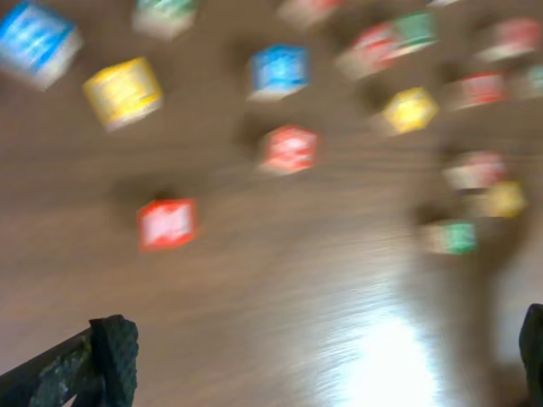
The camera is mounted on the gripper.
Question for the scene: gripper goes 100 mm ahead in its facing direction — is the red-edged cube located at [166, 216] still beyond it? Answer in JSON.
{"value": true}
Lateral shift needed to align the end effector with the red-edged cube located at [166, 216] (mm)? Answer in JSON. Count right as positive.
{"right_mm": -121}
